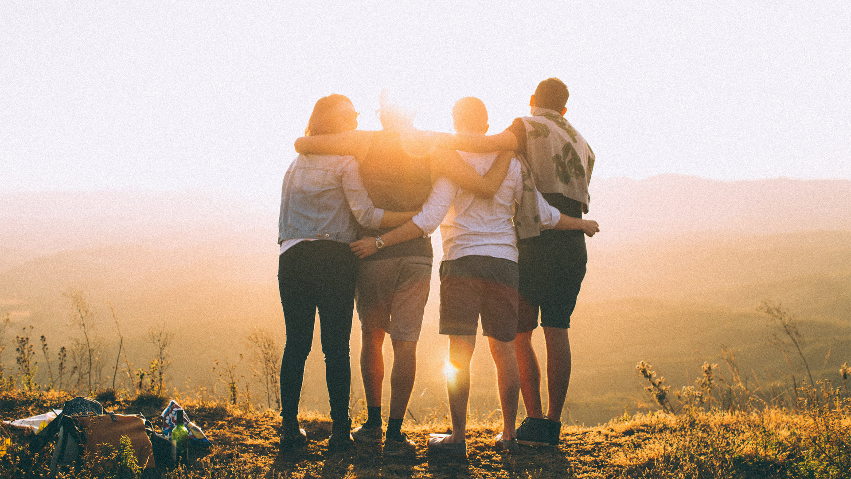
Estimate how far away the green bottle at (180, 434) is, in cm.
289.3
